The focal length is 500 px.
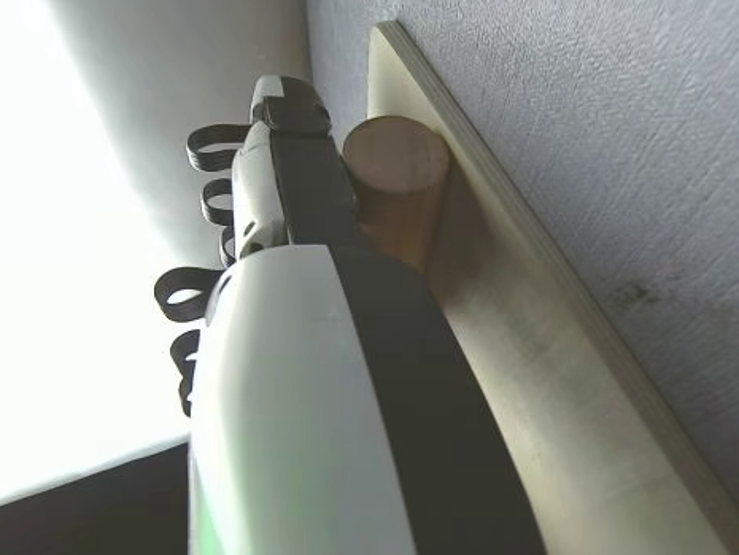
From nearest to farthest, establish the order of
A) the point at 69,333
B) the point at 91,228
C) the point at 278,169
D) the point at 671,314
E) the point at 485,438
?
the point at 485,438
the point at 671,314
the point at 278,169
the point at 91,228
the point at 69,333

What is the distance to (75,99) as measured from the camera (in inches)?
9.79

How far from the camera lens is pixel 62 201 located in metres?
0.288

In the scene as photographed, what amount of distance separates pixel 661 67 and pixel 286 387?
0.071m

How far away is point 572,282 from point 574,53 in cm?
4.4

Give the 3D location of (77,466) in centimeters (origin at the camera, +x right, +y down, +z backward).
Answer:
(-30.1, 19.5, -52.0)

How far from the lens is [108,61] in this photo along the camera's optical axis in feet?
0.788

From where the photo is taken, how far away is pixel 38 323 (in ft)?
1.160

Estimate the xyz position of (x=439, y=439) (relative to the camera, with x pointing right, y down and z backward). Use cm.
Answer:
(0.8, 2.0, -5.8)

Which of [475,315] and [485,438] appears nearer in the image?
[485,438]

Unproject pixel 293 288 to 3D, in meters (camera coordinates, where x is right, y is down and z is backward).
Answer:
(-0.011, 0.002, -0.074)

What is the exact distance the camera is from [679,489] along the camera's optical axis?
0.084 meters

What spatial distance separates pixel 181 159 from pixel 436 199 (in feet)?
0.662

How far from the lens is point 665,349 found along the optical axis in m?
0.087

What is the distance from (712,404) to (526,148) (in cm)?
6.4

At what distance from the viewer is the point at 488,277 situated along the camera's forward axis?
133mm

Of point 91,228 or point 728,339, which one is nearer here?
point 728,339

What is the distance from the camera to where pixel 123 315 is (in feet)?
1.220

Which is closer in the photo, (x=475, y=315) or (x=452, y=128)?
(x=452, y=128)

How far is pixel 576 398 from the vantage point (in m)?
0.110

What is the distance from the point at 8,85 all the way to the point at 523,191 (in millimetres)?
236

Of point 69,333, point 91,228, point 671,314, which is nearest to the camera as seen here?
point 671,314
